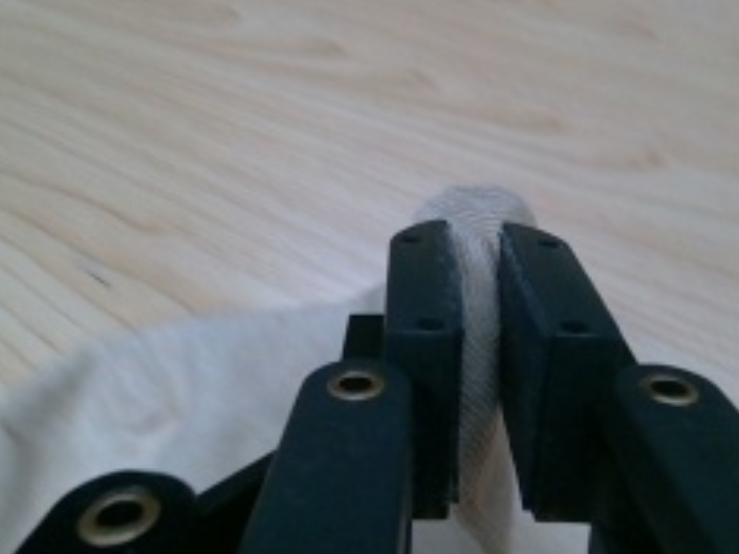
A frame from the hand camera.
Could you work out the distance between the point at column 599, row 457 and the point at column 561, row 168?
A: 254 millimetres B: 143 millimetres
B
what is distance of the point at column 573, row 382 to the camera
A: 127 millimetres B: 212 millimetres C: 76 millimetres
C
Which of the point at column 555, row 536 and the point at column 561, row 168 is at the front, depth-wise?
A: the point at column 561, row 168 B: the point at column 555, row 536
B
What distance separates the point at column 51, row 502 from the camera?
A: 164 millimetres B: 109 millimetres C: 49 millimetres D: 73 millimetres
A
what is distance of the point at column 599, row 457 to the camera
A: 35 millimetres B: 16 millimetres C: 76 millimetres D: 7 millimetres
C
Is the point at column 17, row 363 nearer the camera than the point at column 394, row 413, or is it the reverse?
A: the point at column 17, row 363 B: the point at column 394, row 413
B
